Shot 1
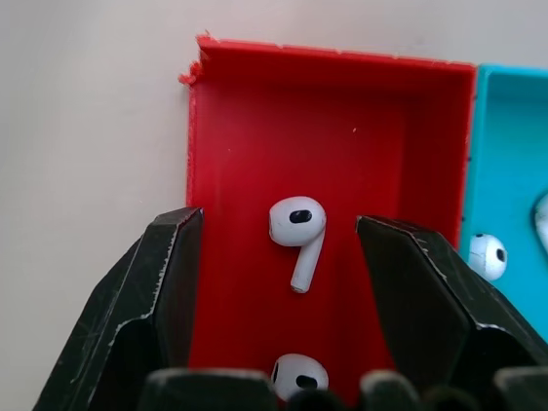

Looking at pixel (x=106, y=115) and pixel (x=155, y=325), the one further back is pixel (x=106, y=115).
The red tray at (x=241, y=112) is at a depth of 12 centimetres.
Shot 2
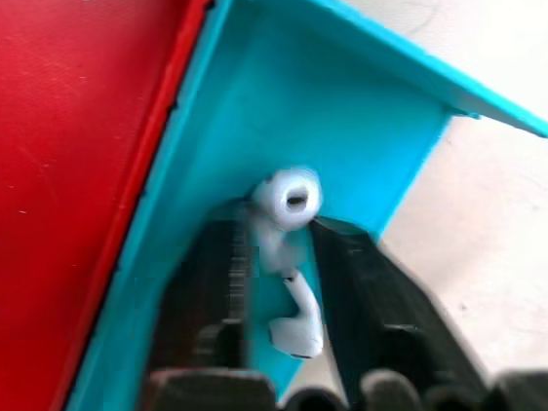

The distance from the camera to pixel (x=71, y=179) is 9 centimetres.
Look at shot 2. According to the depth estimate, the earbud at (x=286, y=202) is 9 centimetres from the camera.
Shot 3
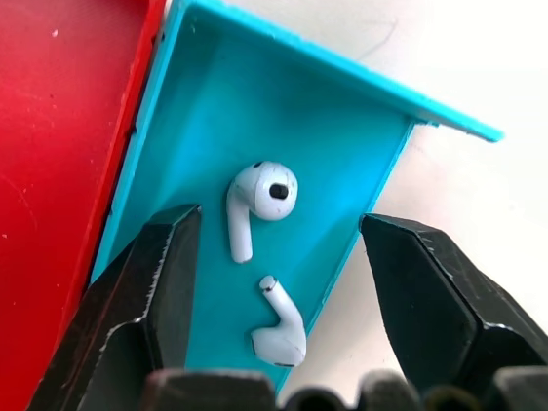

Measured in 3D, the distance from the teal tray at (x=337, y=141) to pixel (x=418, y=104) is 3 centimetres.
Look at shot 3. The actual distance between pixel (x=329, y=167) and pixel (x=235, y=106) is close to 3 centimetres.
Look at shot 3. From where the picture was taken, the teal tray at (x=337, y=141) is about 10 centimetres away.
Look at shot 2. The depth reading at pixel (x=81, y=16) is 8 centimetres.
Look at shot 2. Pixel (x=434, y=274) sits 13 centimetres from the camera.
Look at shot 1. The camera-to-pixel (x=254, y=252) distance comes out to 12 centimetres.
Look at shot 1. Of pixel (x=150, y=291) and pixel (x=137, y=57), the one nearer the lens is pixel (x=150, y=291).
